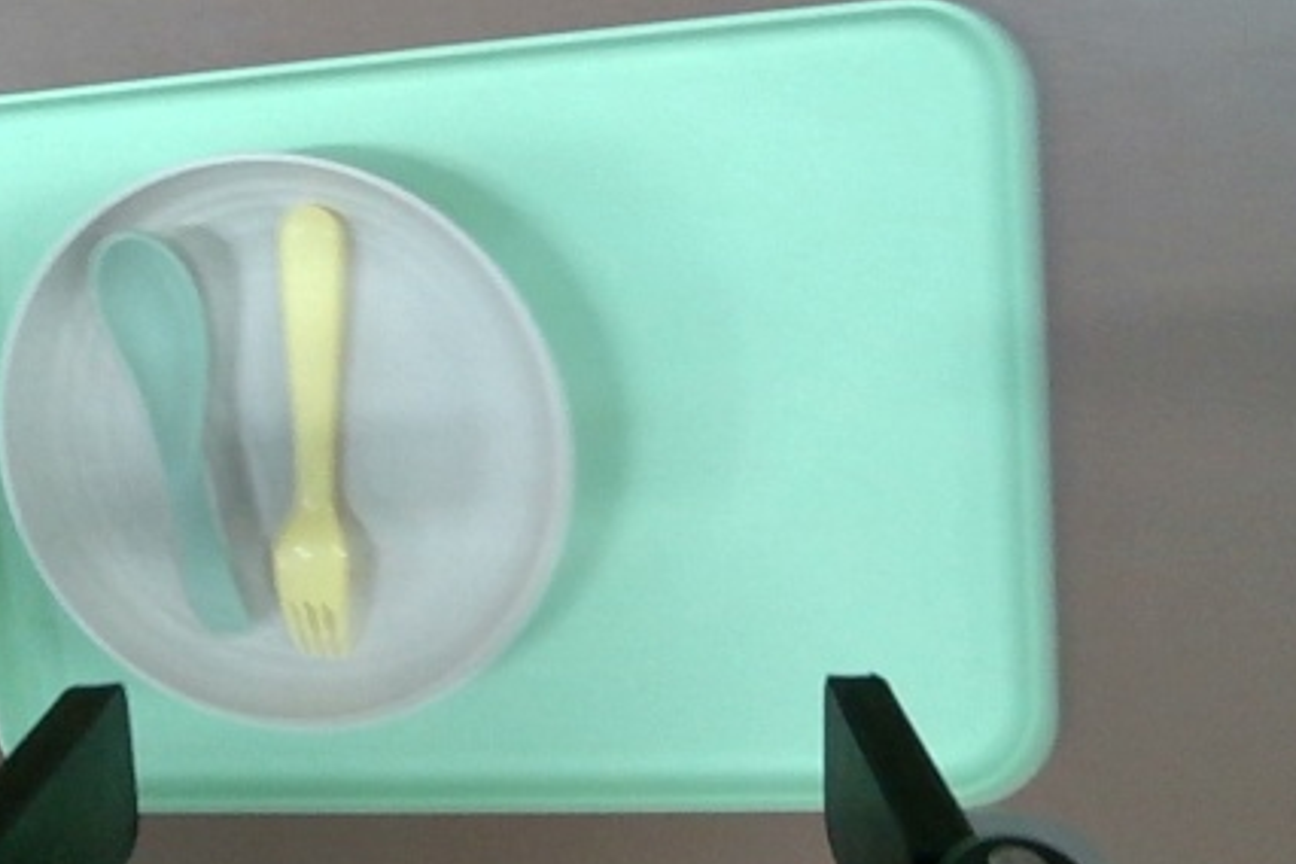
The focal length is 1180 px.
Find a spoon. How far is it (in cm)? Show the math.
Location: (147, 293)
Edge pixels: (130, 234), (247, 624)
Apparent size = √((247 − 130)² + (624 − 234)²) = 407 px
Actual size ≈ 14.6 cm
Depth = focal length × actual size / apparent size = 1180 × 14.6 / 407 = 42.3 cm
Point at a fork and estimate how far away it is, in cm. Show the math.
Location: (311, 552)
Edge pixels: (305, 205), (313, 655)
Apparent size = √((313 − 305)² + (655 − 205)²) = 450 px
Actual size ≈ 16.0 cm
Depth = focal length × actual size / apparent size = 1180 × 16.0 / 450 = 42.0 cm
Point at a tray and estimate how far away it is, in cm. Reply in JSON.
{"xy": [756, 220], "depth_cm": 37.9}
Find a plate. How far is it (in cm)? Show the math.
Location: (451, 400)
Edge pixels: (284, 156), (284, 722)
Apparent size = 722 − 156 = 566 px
Actual size ≈ 20.0 cm
Depth = focal length × actual size / apparent size = 1180 × 20.0 / 566 = 41.7 cm
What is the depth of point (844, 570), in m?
0.391
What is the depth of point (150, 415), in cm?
39.9
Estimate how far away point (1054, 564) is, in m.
0.382
